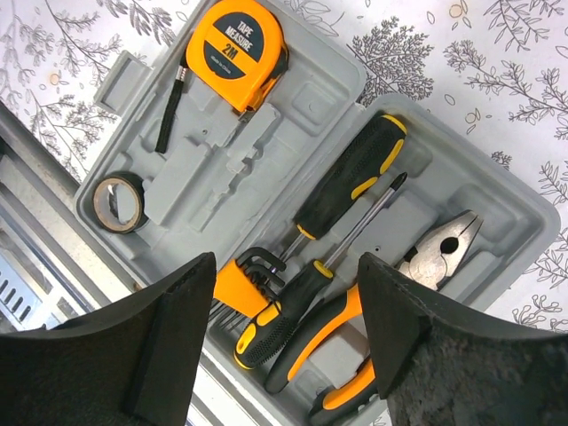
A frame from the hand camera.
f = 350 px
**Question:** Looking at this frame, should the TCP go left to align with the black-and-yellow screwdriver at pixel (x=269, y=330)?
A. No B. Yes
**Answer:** B

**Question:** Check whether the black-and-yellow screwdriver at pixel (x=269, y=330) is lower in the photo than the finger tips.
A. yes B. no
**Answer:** A

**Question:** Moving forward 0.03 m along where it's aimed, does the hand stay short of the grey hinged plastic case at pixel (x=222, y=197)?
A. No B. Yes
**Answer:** B

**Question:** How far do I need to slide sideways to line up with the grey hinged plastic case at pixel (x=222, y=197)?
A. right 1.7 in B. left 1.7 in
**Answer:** B

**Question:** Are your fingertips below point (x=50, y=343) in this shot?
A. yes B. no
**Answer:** B

